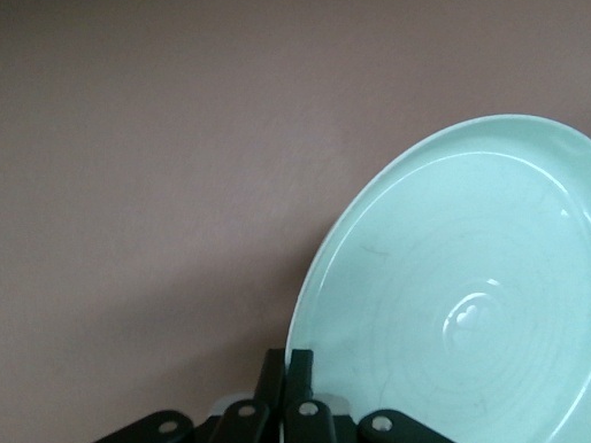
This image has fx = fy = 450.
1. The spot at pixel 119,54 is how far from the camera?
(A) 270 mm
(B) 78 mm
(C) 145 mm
(A) 270 mm
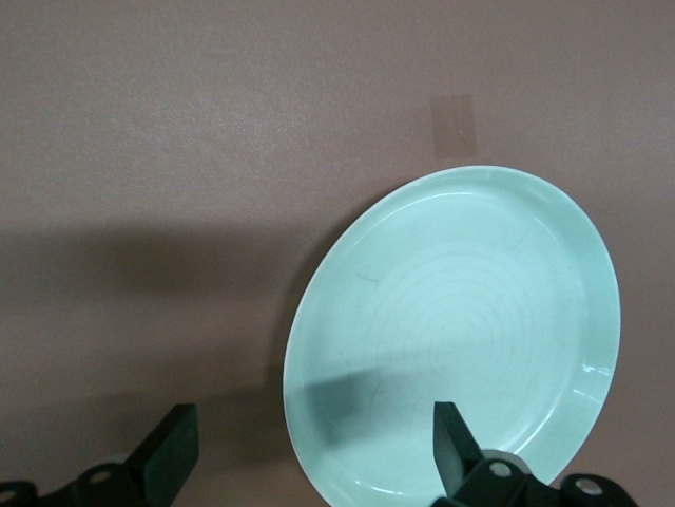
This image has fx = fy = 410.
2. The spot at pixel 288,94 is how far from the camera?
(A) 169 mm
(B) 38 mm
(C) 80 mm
(A) 169 mm
